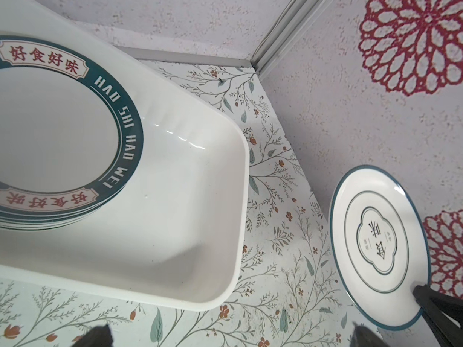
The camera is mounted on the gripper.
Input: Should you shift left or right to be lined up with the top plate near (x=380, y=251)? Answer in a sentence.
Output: With the gripper as reference, the top plate near (x=380, y=251) sits to the right.
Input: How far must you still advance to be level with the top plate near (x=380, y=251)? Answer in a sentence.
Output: For the fingertips to be even with the top plate near (x=380, y=251), the arm must advance 17.6 cm.
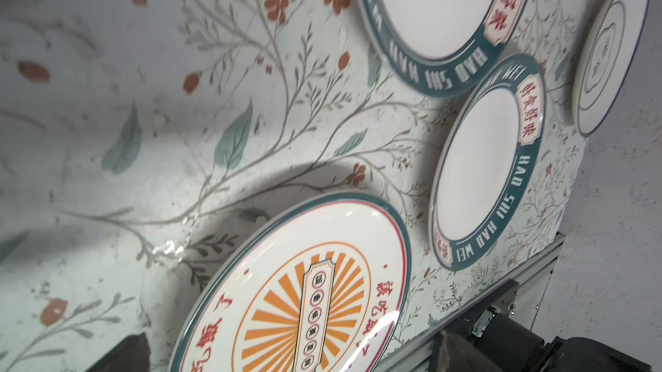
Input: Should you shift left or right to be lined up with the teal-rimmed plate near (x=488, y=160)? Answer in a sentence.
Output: With the gripper as reference, the teal-rimmed plate near (x=488, y=160) sits to the right.
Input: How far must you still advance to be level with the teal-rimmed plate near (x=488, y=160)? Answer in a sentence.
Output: For the fingertips to be even with the teal-rimmed plate near (x=488, y=160), the arm must advance 20.3 cm.
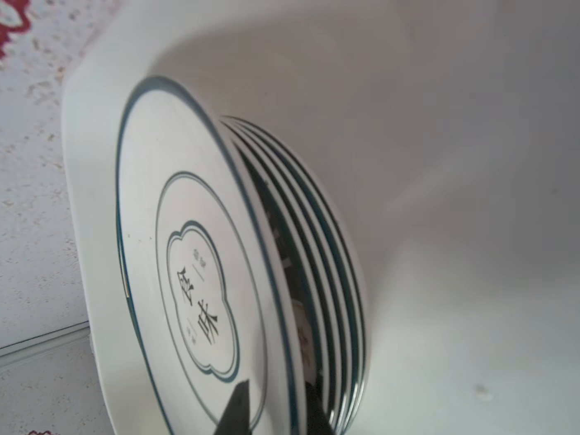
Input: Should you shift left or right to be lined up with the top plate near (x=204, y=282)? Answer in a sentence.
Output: With the gripper as reference, the top plate near (x=204, y=282) sits to the left.
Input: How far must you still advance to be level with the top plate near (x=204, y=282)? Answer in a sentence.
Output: For the fingertips to be even with the top plate near (x=204, y=282), the arm must advance 5.1 cm.
